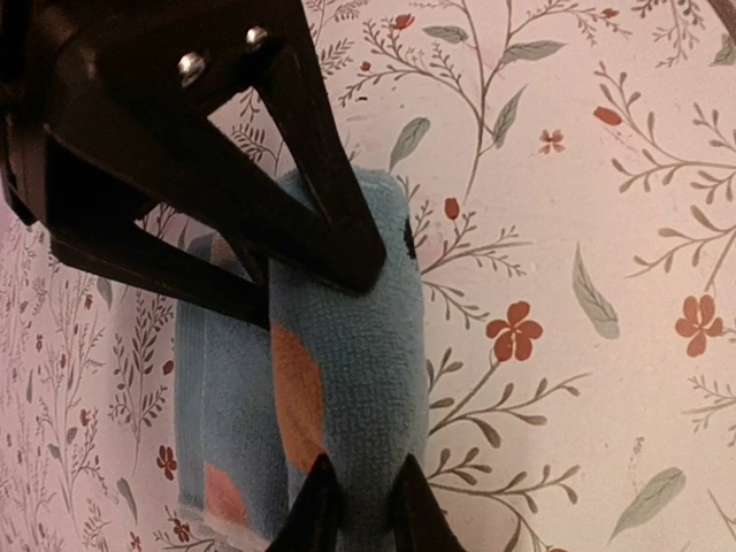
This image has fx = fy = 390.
Query: Estimate the camera's range to the spot at 580,436. (Unit: centimeters) Leave out the unit.
Result: 10.0
Query: Q: distance between the spot at 225,71 and the spot at 545,112? (Unit: centimeters) Leave out the unit.
Result: 11.3
Query: Now determine: the spot at 642,516 or the spot at 562,159, which is farther from the camera?
Result: spot at 562,159
Query: Can you tell how far the spot at 545,112 is from the camera? (Unit: centimeters) Leave out the unit.
Result: 12.8
